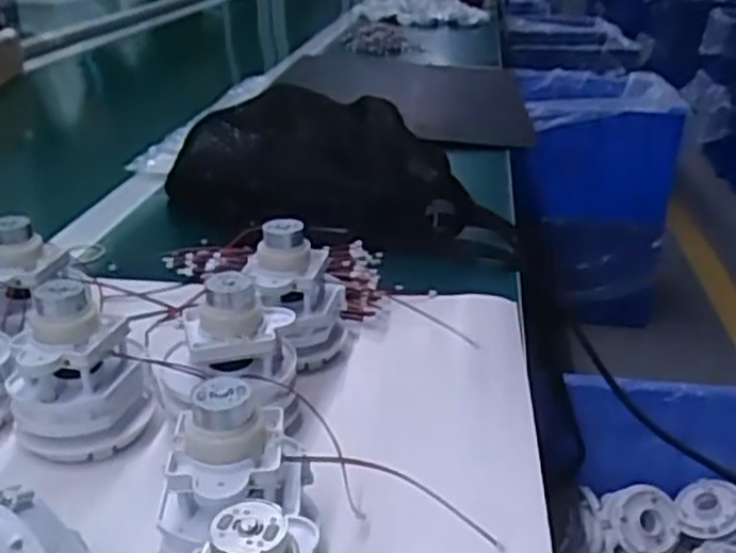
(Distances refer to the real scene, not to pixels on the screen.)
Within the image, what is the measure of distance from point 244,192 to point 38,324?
0.301 m

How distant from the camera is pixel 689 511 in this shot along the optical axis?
0.784 metres

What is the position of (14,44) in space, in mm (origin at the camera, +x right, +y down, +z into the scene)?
(-553, -363, 1234)

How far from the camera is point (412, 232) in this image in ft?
2.100

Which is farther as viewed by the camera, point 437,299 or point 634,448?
point 634,448

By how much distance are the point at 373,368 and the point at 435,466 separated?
74 mm

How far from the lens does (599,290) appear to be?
2107 mm

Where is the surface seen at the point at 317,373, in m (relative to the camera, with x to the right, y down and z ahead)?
(-0.031, 0.059, 0.479)

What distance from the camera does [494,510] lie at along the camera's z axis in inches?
17.96

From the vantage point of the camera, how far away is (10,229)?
18.30 inches

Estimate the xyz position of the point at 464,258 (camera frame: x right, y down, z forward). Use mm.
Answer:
(77, -14, 619)

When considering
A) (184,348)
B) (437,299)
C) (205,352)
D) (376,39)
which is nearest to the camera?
(205,352)

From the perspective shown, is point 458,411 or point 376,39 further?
point 376,39

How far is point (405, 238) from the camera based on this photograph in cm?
63.4

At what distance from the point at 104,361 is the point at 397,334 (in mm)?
200

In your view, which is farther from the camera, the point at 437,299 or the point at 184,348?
the point at 437,299

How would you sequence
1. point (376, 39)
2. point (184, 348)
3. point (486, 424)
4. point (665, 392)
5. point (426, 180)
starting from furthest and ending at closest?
point (376, 39) > point (665, 392) > point (426, 180) > point (486, 424) > point (184, 348)

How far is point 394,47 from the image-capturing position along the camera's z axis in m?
1.492

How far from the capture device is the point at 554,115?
2.009 metres

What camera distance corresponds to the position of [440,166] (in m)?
0.647

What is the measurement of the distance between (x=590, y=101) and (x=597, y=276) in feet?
1.622

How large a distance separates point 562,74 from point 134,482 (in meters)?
2.425

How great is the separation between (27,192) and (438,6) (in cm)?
117.3
